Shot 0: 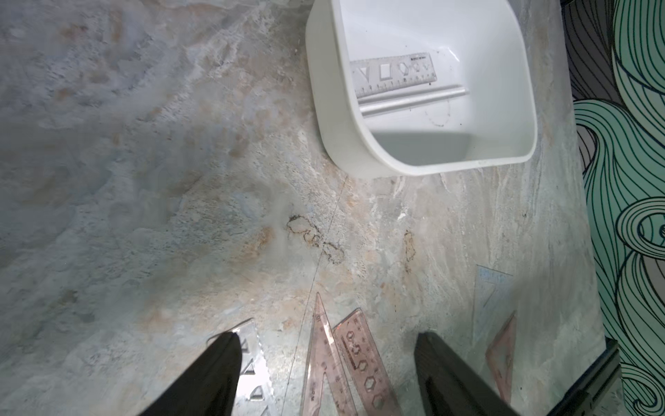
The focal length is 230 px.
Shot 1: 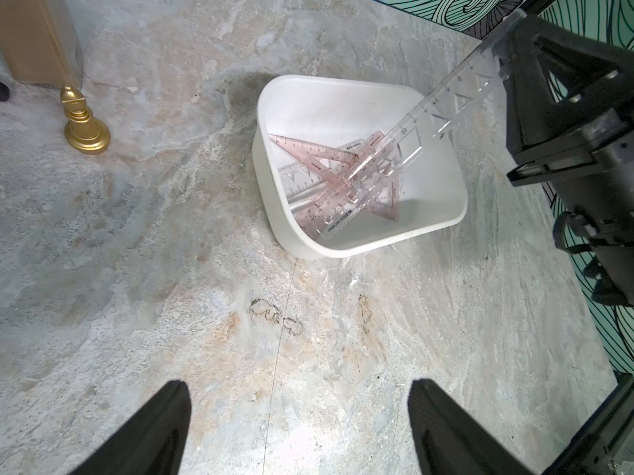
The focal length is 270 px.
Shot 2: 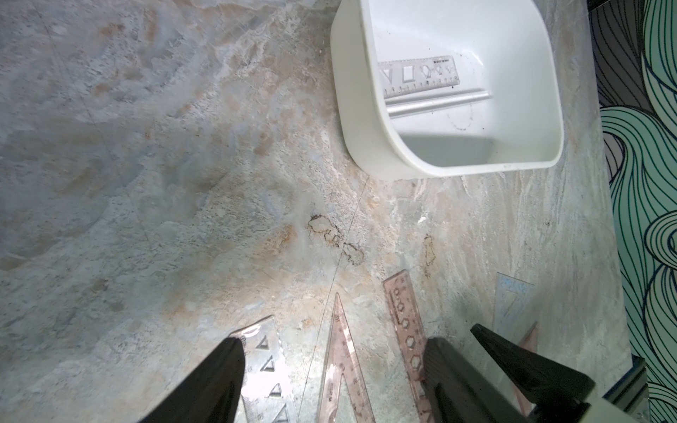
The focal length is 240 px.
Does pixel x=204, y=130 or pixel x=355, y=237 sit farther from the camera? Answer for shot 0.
Pixel x=355, y=237 is further away.
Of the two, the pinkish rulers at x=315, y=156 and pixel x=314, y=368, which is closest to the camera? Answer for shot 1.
Pixel x=314, y=368 is closest.
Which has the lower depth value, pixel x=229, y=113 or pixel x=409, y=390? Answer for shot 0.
Pixel x=229, y=113, by the look of it.
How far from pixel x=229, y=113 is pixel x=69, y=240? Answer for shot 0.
Just about 11.0 cm.
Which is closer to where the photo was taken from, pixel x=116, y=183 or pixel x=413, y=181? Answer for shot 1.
Pixel x=116, y=183 is closer.
